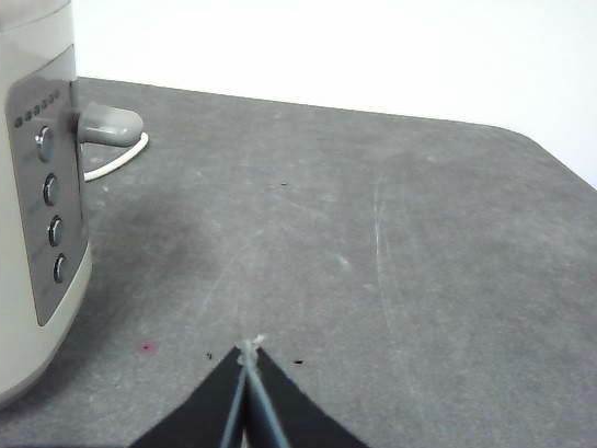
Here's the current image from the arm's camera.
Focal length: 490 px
**Question:** What distance is the grey lever at [110, 123] from the robot's fingertips in metres? No need to be exact.
**Answer:** roughly 0.16 m

